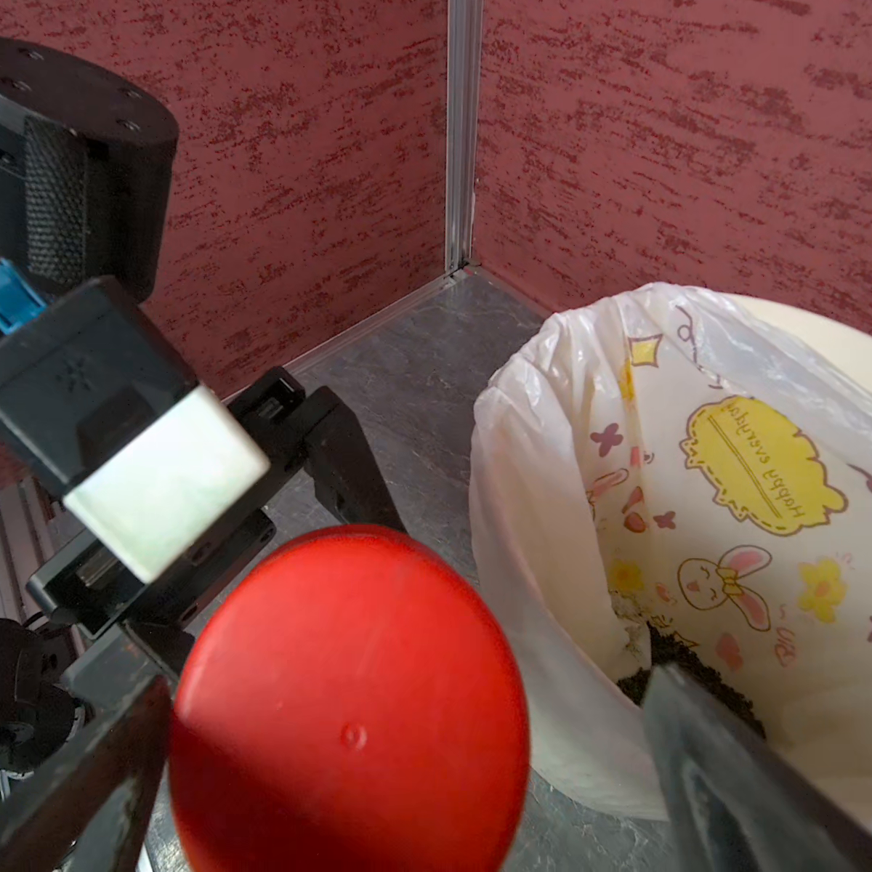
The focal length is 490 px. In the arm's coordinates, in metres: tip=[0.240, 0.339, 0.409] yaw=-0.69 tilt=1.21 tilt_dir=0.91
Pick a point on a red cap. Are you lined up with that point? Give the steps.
Red cap: at (351, 737)
Going straight down, the gripper lands at: (406, 706)
Gap right in the picture ≈ -0.008 m
Gap up in the picture ≈ -0.007 m
Picture right, in the arm's axes = (cos(yaw), sin(yaw)) = (cos(-0.69), sin(-0.69)) = (0.771, -0.637)
Picture up, in the arm's axes = (-sin(yaw), cos(yaw)) = (0.637, 0.771)
Move = gap right × picture right + gap up × picture up = -0.008 × (0.771, -0.637) + (-0.007) × (0.637, 0.771) = (-0.011, 0.000) m
Target = tip + move = (0.240, 0.339) + (-0.011, 0.000) = (0.229, 0.339) m
Length of the move = √((-0.011)² + 0.000²) = 0.011 m
Lined up (within 0.02 m)? 0.011 < 0.02, so yes
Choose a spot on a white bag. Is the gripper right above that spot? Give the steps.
White bag: at (700, 488)
Going straight down, the gripper lands at: (406, 706)
Gap right in the picture ≈ 0.190 m
Gap up in the picture ≈ 0.175 m
Picture right, in the arm's axes = (cos(yaw), sin(yaw)) = (cos(-0.69), sin(-0.69)) = (0.771, -0.637)
Picture up, in the arm's axes = (-sin(yaw), cos(yaw)) = (0.637, 0.771)
Move = gap right × picture right + gap up × picture up = 0.190 × (0.771, -0.637) + 0.175 × (0.637, 0.771) = (0.258, 0.014) m
Target = tip + move = (0.240, 0.339) + (0.258, 0.014) = (0.498, 0.353) m
Length of the move = √(0.258² + 0.014²) = 0.258 m
Lined up (within 0.02 m)? 0.258 ≥ 0.02, so no
